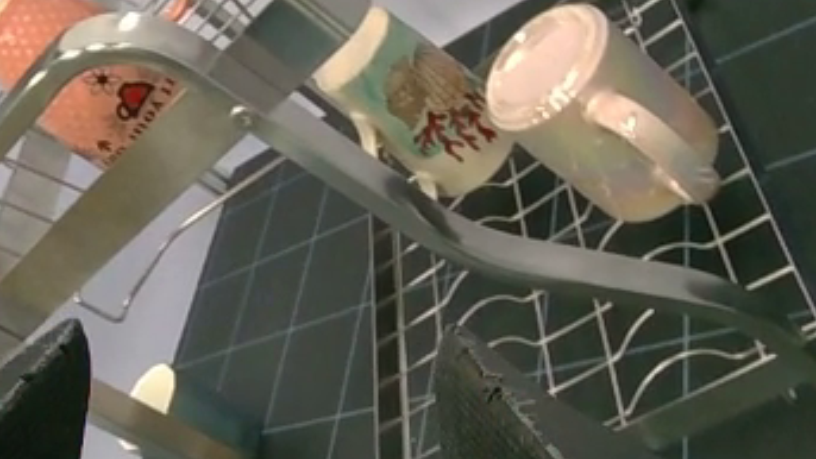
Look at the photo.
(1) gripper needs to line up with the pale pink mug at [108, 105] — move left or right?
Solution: left
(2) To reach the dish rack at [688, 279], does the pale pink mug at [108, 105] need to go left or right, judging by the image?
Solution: right
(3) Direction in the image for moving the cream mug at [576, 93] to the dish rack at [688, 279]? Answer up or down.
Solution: down
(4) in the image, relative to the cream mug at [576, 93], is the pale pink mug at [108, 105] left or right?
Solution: left
